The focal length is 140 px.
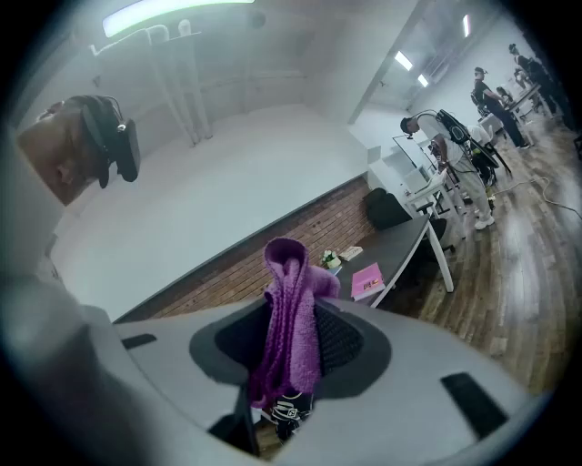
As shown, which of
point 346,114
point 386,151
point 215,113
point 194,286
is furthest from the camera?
point 386,151

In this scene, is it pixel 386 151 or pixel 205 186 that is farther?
pixel 386 151

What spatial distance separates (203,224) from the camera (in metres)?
1.094

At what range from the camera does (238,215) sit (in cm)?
117.8

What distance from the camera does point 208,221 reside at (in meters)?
1.110

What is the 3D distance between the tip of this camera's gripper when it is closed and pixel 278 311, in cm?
2.2

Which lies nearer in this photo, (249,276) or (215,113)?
(249,276)

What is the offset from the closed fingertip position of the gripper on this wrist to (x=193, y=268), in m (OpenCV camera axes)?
(-0.800, 0.271, 0.880)

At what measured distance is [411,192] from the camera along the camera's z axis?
1.508 meters

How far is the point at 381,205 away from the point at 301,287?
73.81 inches

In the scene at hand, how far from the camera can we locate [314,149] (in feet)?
5.203

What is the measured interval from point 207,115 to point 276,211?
1.644 metres

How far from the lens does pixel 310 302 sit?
9.1 cm

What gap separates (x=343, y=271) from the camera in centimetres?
101.0

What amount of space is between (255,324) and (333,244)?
1446mm

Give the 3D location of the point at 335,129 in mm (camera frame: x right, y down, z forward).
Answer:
(705, -1559, 1784)

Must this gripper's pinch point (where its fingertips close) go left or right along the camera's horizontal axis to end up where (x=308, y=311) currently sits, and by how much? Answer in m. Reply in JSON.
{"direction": "right", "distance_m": 0.021}

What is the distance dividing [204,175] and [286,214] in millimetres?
950

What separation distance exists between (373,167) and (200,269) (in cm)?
242.5

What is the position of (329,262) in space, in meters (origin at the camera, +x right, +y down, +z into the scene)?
(0.376, 0.303, 1.238)

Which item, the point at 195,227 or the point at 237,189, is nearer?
the point at 195,227

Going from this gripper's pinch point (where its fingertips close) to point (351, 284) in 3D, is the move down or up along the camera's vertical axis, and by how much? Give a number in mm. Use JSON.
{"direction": "down", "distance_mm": 271}

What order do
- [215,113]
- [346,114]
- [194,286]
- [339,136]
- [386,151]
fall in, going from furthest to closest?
1. [386,151]
2. [339,136]
3. [346,114]
4. [215,113]
5. [194,286]

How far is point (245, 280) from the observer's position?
3.848 feet

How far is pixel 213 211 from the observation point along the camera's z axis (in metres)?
1.140

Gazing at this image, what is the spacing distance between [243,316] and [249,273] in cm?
123.0

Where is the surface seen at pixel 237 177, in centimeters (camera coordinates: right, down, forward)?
(-52.1, -53.7, 127.9)
